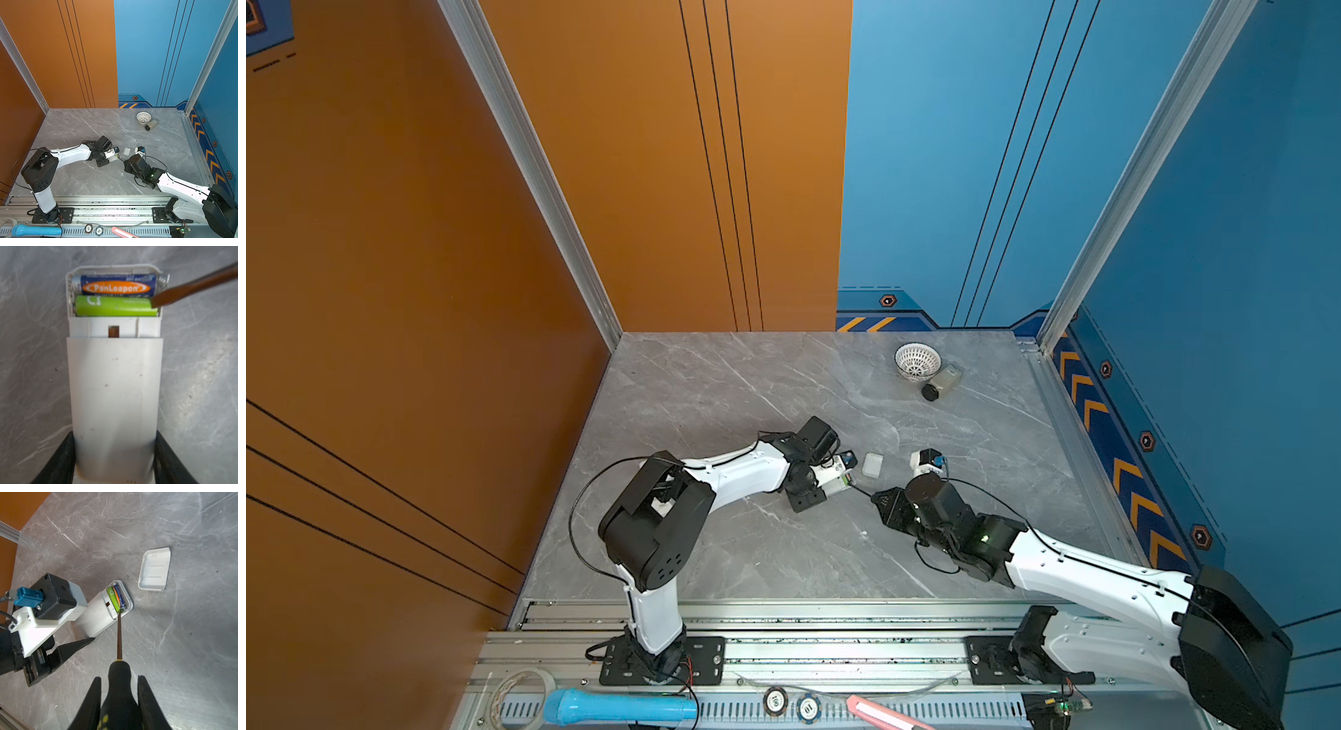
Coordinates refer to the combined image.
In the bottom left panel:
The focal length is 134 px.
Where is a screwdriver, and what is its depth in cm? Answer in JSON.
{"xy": [120, 636], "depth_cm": 14.3}
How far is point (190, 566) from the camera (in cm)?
16.8
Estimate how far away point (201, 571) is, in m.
0.160
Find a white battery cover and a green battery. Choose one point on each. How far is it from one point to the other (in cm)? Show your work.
White battery cover: at (154, 569), depth ≈ 19.4 cm
Green battery: at (112, 597), depth ≈ 20.9 cm
Gap across the image ≈ 7.2 cm
Depth gap = 20.9 − 19.4 = 1.5 cm
Total distance = √(gap across the image² + depth gap²) = √(7.2² + 1.5²) = 7.4 cm
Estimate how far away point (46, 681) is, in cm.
31.6
